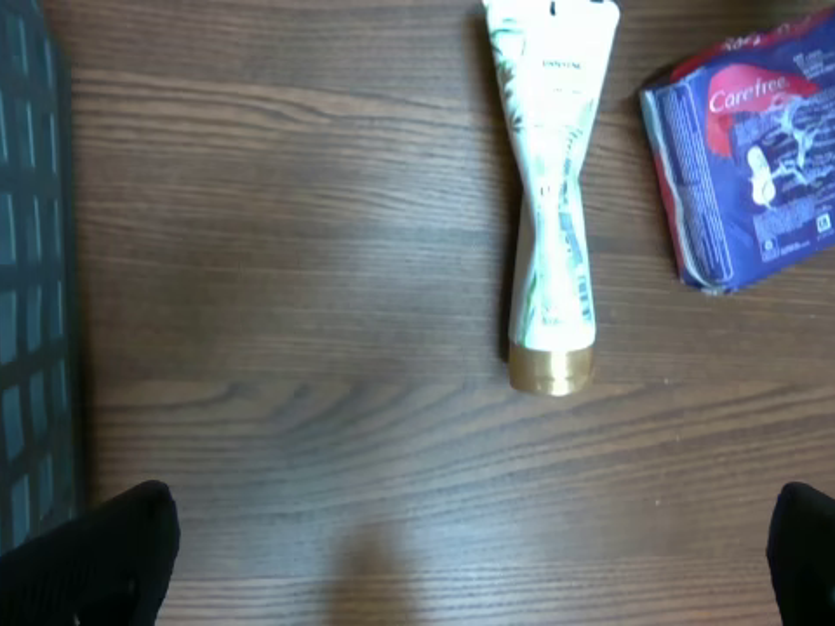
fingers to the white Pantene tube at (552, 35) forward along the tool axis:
24 cm
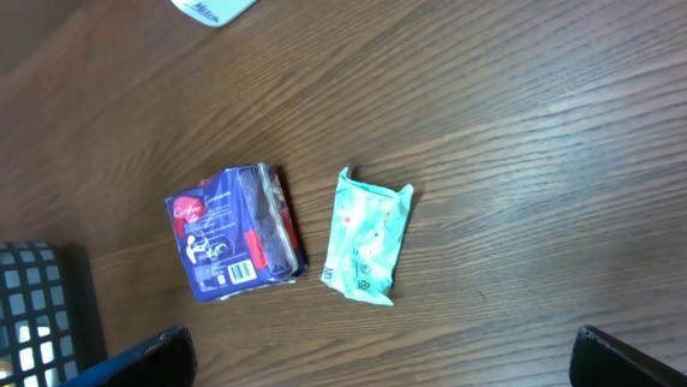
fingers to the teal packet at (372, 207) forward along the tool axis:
24 cm
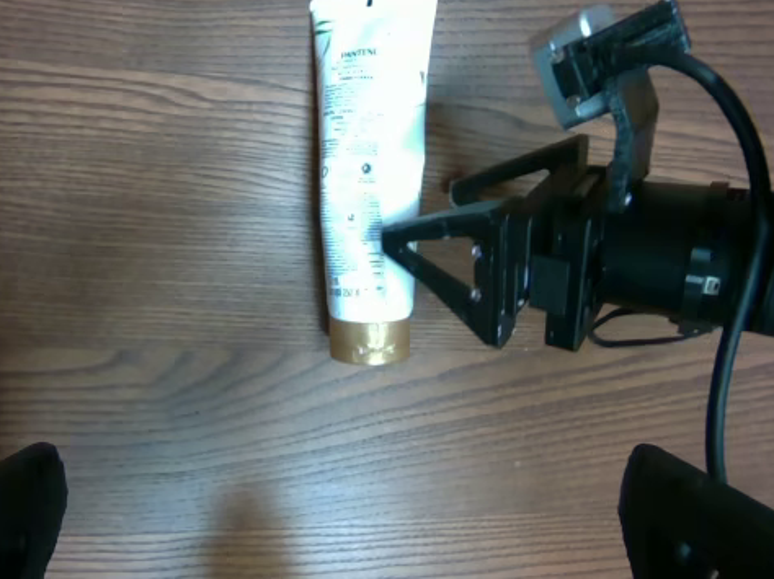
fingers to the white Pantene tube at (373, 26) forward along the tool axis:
24 cm
